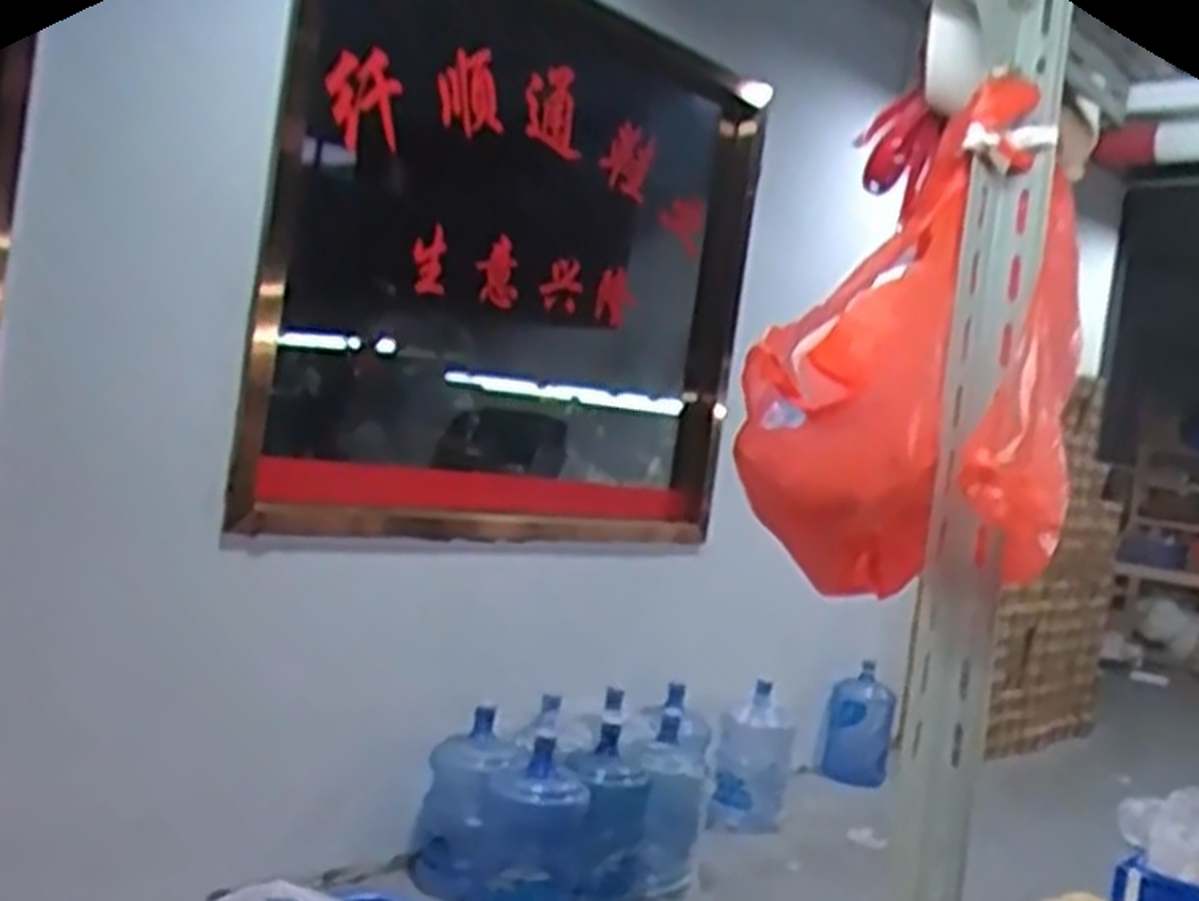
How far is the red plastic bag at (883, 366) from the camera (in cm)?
63.0
